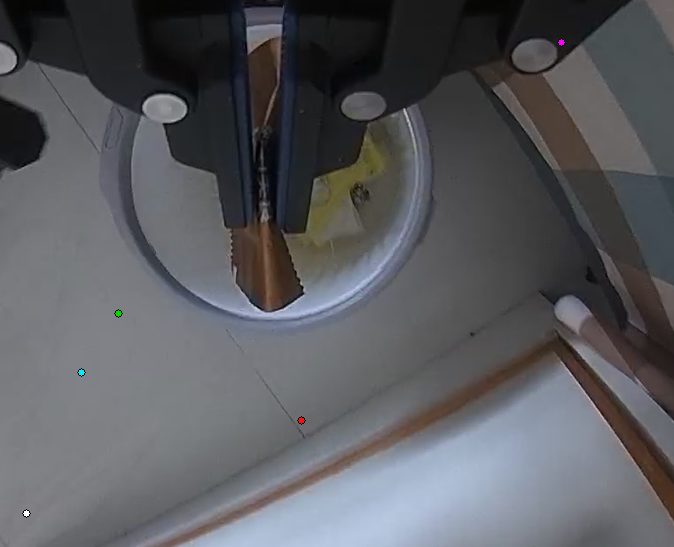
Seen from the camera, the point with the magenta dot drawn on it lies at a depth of 70 millimeters.
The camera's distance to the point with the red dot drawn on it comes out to 610 millimeters.
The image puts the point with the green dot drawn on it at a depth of 607 millimeters.
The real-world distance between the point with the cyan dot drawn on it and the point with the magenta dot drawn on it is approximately 676 millimeters.
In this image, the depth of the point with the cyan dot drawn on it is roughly 625 millimeters.
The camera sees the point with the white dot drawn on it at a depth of 680 millimeters.
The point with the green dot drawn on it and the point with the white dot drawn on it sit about 390 millimeters from each other.
